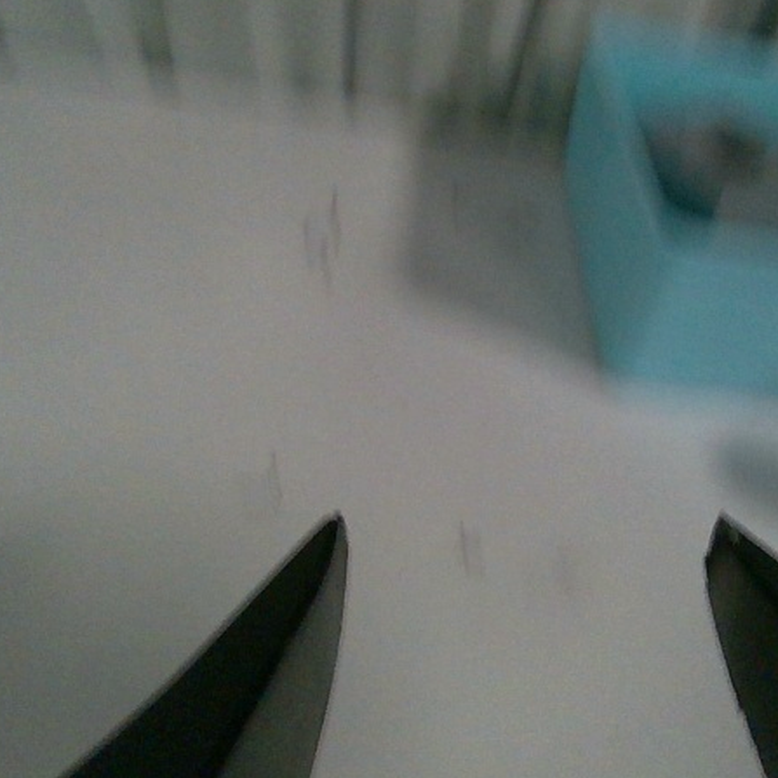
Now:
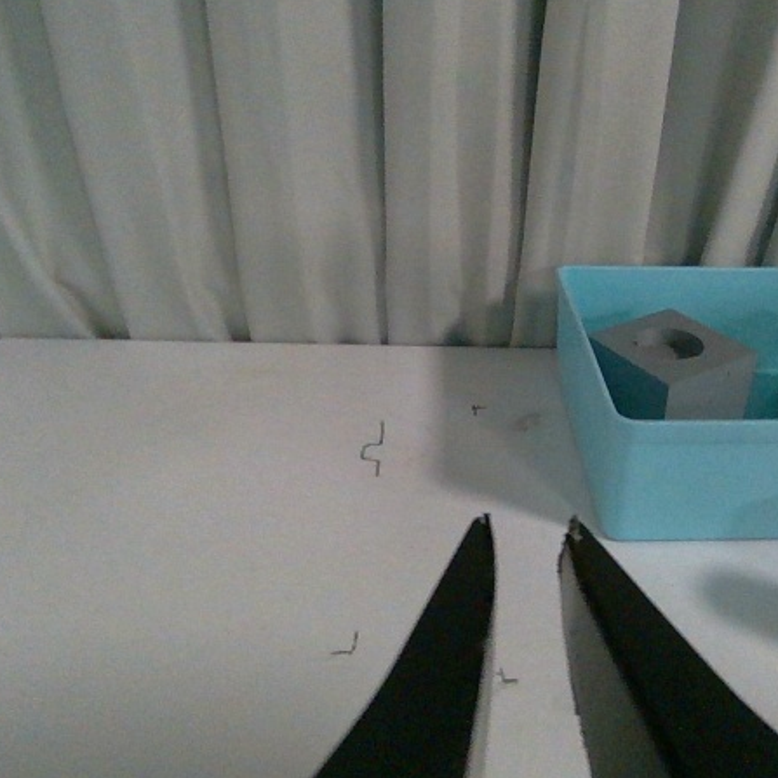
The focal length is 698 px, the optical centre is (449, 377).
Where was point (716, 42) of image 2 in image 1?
out of view
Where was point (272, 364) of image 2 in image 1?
[200, 108]
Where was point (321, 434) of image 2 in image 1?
[256, 203]
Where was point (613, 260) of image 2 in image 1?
[660, 22]
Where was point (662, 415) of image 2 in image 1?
[705, 227]
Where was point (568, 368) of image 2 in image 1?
[584, 156]
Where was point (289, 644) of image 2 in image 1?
[188, 469]
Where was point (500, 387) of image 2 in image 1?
[491, 174]
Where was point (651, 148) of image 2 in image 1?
out of view
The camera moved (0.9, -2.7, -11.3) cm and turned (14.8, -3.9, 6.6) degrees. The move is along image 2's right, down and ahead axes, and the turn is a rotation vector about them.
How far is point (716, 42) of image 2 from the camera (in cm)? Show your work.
Same point in image 1: out of view, so can't triangulate
Estimated depth ~ 54.0 cm
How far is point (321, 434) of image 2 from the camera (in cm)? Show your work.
Same point in image 1: (256, 203)
Lens distortion: small
With the camera's turn undone = (256, 203) rotated by (-14.8, 3.9, -6.6) degrees = (303, 407)
Parallax in y = 407 - 434 = -27 px
Pixels from centre = 407 - 377 = 30 px
Depth = (focal length * move down - pixels from centre * move ahead) / parallax = (698 * (-2.7) - 30 * (-11.3)) / (-27) = (-1884.6 - (-339)) / (-27) = -1545.6 / (-27) = 57.2 cm
